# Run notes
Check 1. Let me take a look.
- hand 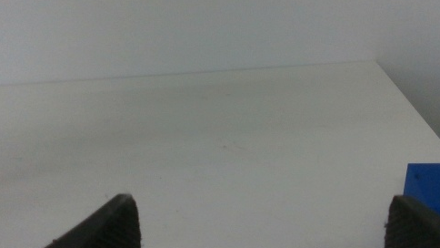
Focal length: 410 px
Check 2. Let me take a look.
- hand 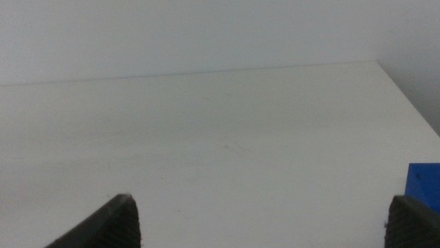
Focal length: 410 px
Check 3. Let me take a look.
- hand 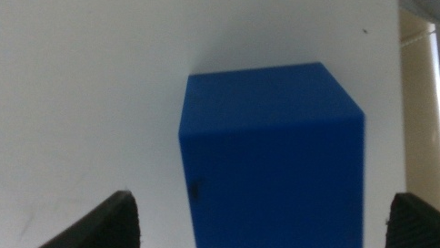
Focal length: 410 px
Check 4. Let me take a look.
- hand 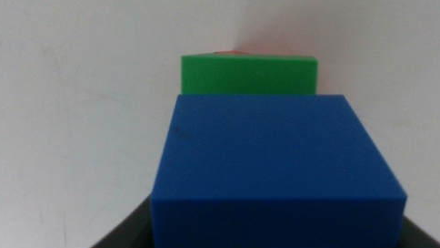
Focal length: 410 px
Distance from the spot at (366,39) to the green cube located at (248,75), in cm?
About 11.1 cm.
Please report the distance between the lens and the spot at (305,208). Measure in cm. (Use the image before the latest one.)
About 11.7 cm.
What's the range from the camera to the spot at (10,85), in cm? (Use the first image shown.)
About 67.2 cm.
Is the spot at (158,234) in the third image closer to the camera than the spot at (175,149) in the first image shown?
Yes.
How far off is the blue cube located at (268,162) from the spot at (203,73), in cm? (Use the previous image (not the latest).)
About 6.0 cm.
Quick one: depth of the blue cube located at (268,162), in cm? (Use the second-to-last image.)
About 11.2 cm.
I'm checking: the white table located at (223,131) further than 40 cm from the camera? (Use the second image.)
Yes.
